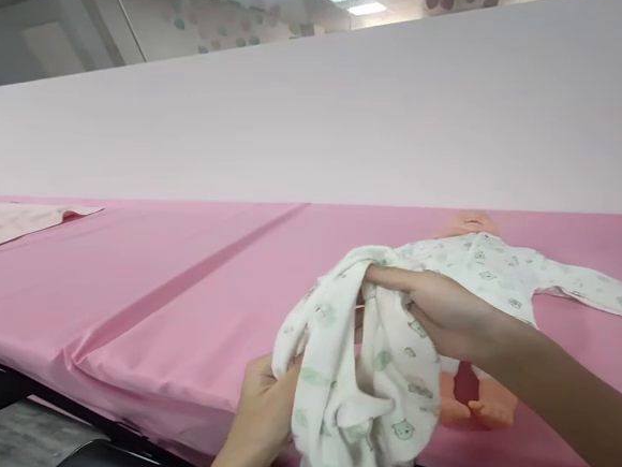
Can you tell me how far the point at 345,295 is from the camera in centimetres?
19.6

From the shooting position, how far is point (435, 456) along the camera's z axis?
0.252 m

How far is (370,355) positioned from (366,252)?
0.094 meters

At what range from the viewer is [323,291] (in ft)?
0.672

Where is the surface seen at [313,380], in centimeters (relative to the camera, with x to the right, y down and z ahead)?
(0.1, 11.8, 18.7)

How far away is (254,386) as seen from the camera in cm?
22.3

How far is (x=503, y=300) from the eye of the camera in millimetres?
374

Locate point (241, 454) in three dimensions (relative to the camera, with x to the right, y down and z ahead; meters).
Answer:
(-0.049, 0.197, 0.198)

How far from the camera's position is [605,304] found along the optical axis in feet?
1.341

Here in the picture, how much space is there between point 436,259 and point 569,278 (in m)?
0.195

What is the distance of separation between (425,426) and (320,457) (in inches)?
3.13

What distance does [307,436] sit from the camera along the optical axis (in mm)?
186

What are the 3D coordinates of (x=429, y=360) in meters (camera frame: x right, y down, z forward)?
(0.077, 0.108, 0.193)

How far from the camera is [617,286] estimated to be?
1.411ft

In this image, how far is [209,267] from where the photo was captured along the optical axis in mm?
705

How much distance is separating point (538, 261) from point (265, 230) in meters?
0.624
